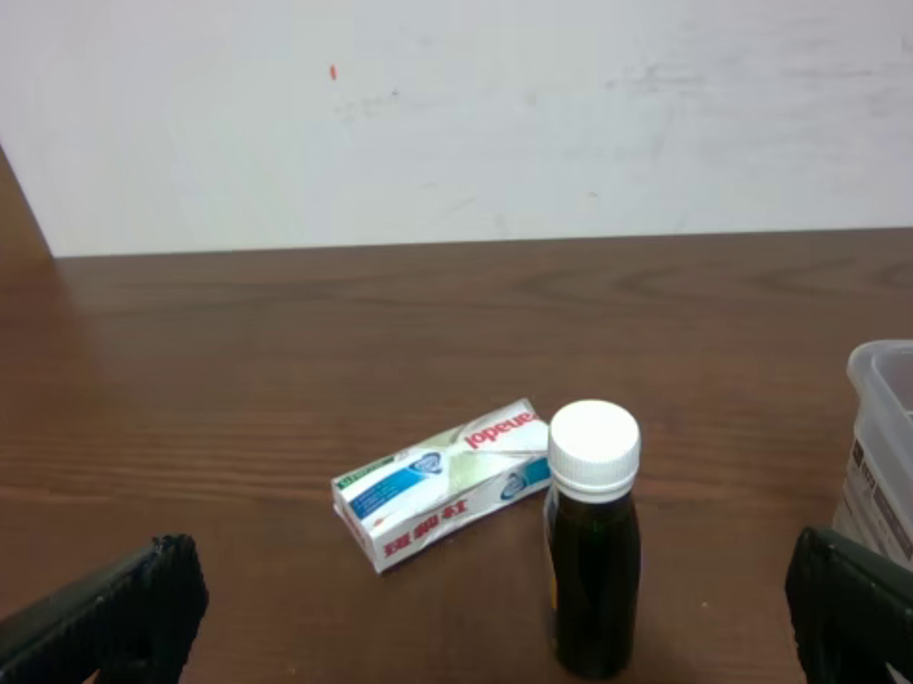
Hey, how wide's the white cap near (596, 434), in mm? 28mm.
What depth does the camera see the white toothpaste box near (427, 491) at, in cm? 29.2cm.
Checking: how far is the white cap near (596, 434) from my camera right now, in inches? 7.8in.
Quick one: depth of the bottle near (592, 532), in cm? 20.3cm.
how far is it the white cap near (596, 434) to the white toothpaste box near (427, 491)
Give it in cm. 12.0cm.
